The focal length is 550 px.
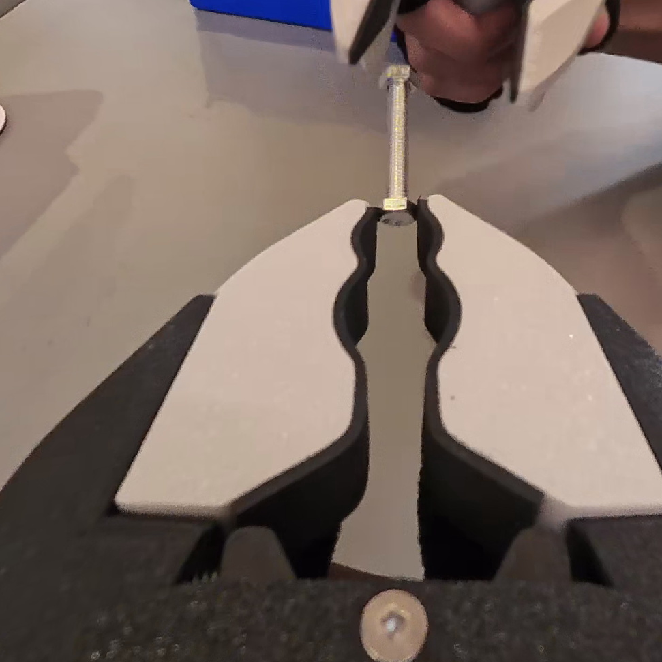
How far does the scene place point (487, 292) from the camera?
9.3cm

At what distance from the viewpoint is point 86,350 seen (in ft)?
0.94

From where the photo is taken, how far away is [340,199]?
0.33m

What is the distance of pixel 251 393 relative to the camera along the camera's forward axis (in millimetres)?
81

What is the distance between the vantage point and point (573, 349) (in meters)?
0.08

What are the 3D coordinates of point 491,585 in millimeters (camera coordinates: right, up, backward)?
(16, -23, -55)

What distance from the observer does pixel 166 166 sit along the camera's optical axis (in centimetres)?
34.8

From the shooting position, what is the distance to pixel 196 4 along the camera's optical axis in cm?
43.6

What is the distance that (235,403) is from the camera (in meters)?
0.08

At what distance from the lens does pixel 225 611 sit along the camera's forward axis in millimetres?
56
